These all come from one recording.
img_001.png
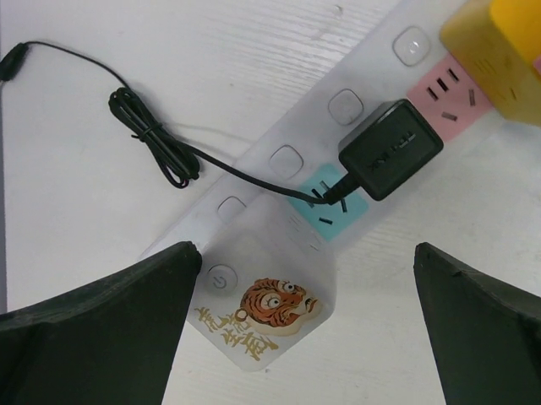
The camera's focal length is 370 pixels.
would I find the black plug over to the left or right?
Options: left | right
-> right
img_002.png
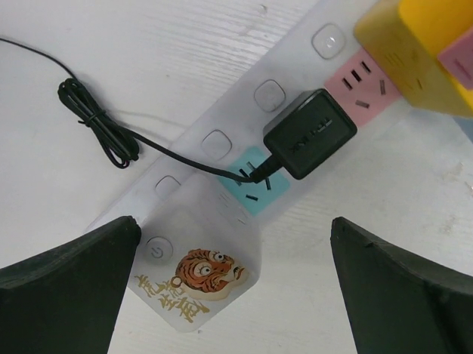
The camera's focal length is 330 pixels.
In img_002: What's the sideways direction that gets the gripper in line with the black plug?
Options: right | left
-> right
